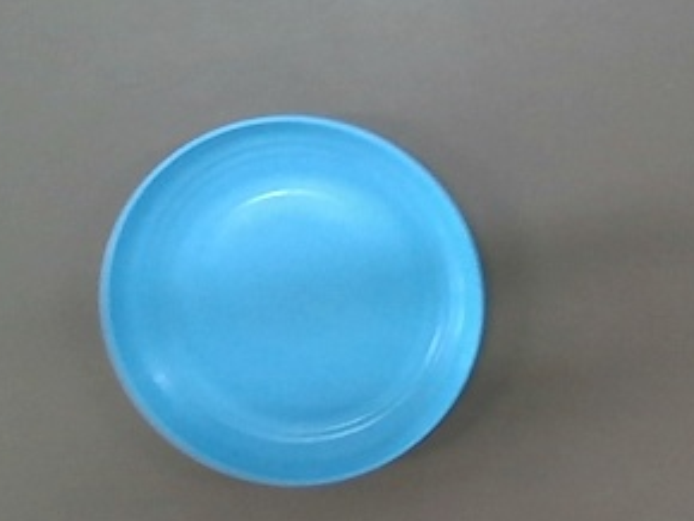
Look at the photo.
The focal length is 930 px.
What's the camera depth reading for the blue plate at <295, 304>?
~50.4 cm
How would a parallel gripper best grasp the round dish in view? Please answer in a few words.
Pinch its raised rim from above.
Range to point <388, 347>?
~50.4 cm
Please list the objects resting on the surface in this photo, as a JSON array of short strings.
["blue plate"]
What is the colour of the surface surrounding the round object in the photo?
Brownish grey
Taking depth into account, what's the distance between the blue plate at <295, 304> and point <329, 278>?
~2.3 cm
